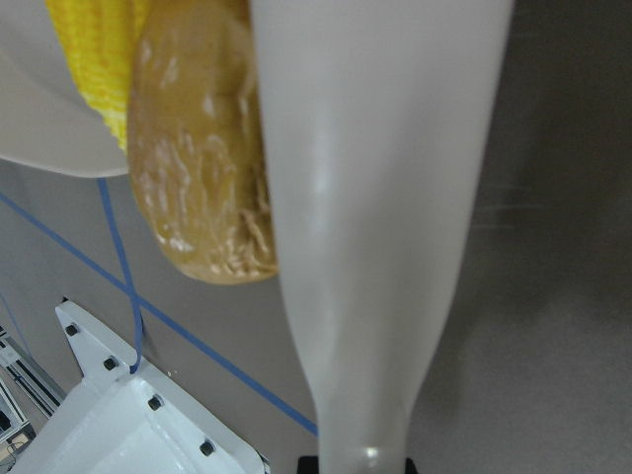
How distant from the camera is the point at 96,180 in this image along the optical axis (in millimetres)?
278

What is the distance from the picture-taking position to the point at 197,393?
34.6 centimetres

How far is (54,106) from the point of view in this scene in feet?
0.773

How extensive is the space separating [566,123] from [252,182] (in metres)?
0.074

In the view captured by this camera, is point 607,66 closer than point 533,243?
Yes

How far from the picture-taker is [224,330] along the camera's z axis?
0.267 meters

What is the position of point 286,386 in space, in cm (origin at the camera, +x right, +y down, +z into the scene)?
(-1.7, 8.4, 25.3)

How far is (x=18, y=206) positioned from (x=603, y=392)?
451mm

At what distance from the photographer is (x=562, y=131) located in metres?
0.107

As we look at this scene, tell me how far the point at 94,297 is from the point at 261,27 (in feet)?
1.212

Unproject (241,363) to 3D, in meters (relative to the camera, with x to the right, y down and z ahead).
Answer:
(-0.046, 0.077, 0.275)

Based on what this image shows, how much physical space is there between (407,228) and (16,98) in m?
0.231

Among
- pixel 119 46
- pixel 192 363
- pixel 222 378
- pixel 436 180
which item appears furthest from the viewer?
pixel 192 363

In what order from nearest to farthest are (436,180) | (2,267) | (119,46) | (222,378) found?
(436,180)
(119,46)
(222,378)
(2,267)

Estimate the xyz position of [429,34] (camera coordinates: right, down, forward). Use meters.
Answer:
(0.019, -0.034, 0.076)

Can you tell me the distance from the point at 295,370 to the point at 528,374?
0.124 m

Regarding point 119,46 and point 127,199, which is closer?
point 119,46

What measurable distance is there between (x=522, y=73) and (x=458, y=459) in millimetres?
156

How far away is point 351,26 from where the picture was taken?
2.93 inches

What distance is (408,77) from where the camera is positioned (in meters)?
0.079

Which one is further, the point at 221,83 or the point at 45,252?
the point at 45,252

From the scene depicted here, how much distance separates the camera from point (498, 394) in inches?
6.26

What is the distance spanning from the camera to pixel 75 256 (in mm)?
372
